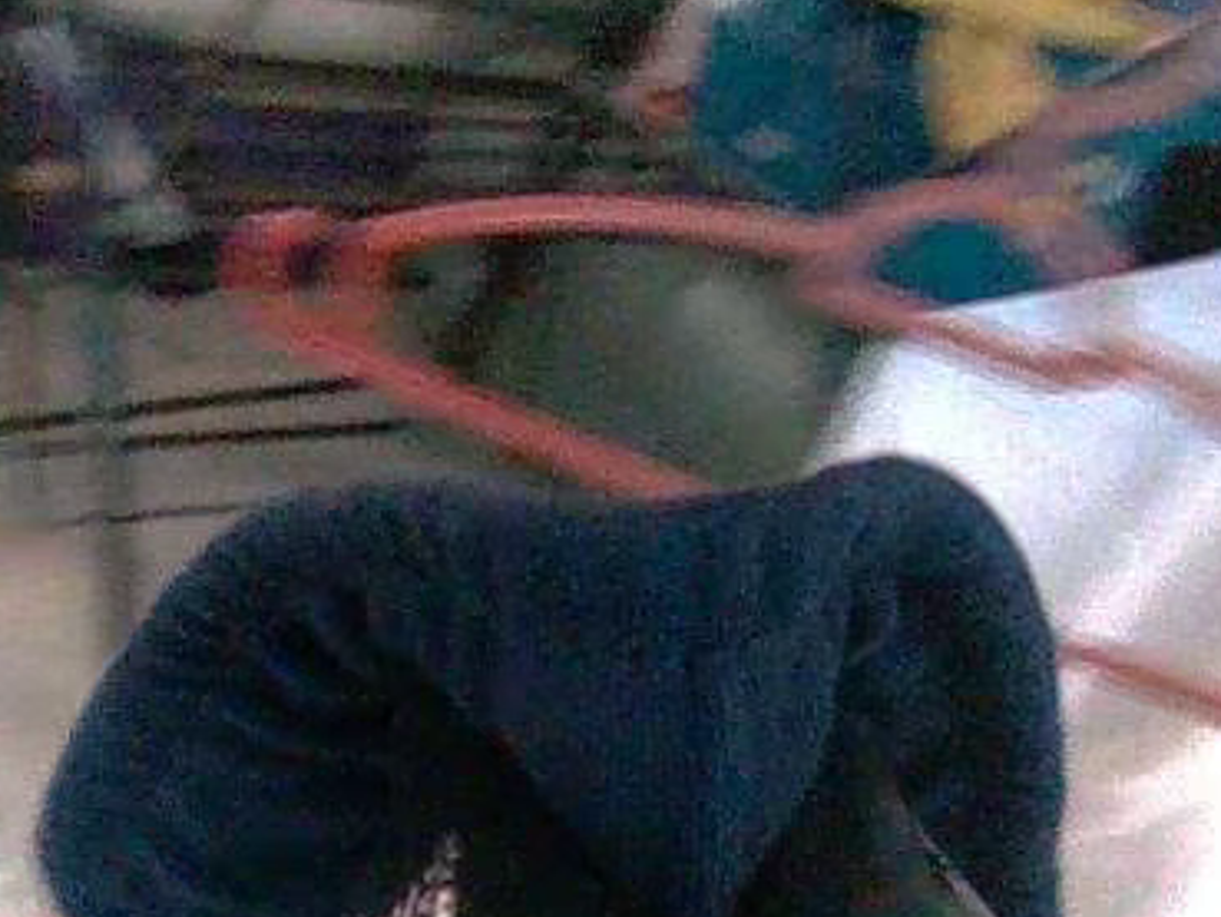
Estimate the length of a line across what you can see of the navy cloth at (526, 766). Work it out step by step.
Physical size ≈ 7.5 cm
Edges: (46, 805), (1056, 725)
Size in pixels = √((1056 - 46)² + (805 - 725)²) = 1013 px
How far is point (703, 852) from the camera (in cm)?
6.5
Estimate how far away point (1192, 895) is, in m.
0.502
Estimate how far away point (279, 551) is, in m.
0.085
